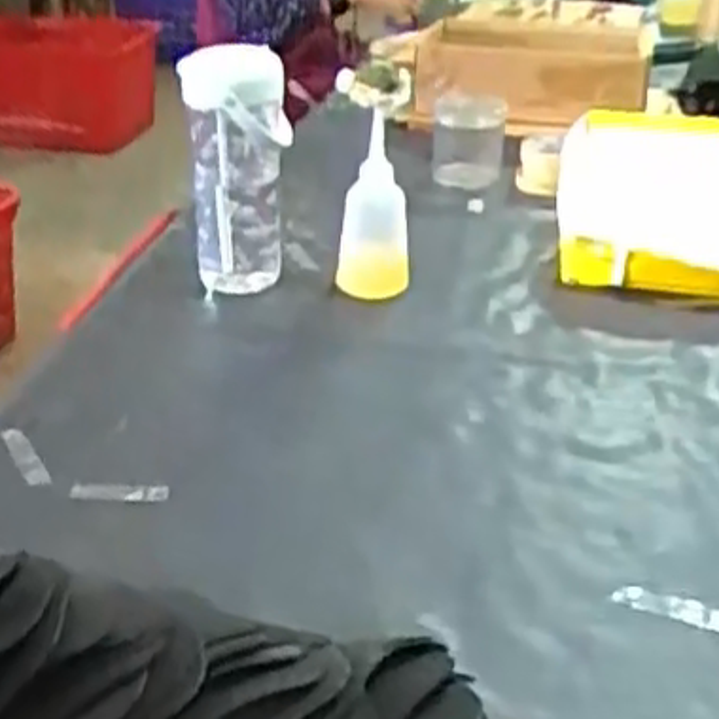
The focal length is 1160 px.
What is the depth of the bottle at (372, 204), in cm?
106.3
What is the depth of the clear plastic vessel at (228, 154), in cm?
105.5
